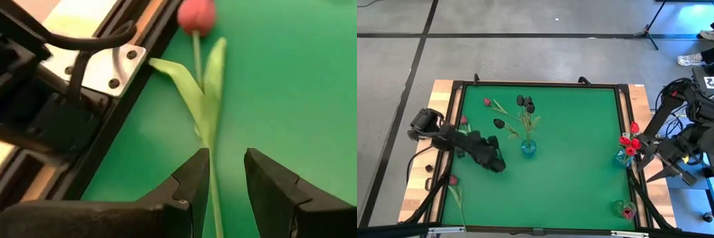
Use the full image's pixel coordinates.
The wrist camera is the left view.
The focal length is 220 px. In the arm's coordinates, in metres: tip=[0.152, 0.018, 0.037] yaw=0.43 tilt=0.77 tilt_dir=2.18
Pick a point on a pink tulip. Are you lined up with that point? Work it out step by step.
Pink tulip: at (197, 11)
Where the gripper would land if lowered vertically: (230, 174)
Gap right in the image ≈ -0.021 m
Gap up in the image ≈ 0.148 m
Image right, in the arm's axes = (cos(yaw), sin(yaw)) = (cos(0.43), sin(0.43)) = (0.909, 0.417)
Image up, in the arm's axes = (-sin(yaw), cos(yaw)) = (-0.417, 0.909)
Move = gap right * image right + gap up * image up = -0.021 * (0.909, 0.417) + 0.148 * (-0.417, 0.909) = (-0.081, 0.126) m
Target = tip + move = (0.152, 0.018) + (-0.081, 0.126) = (0.071, 0.144) m
Distance to move = sqrt((-0.081)^2 + 0.126^2) = 0.150 m
Lined up (within 0.02 m)? 0.150 >= 0.02, so no
